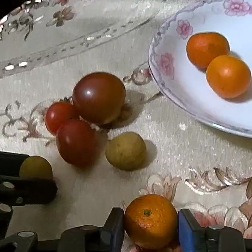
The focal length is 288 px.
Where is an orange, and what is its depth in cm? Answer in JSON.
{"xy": [150, 221], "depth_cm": 13.2}
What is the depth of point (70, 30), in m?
0.327
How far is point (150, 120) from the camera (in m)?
0.225
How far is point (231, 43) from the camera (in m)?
0.246
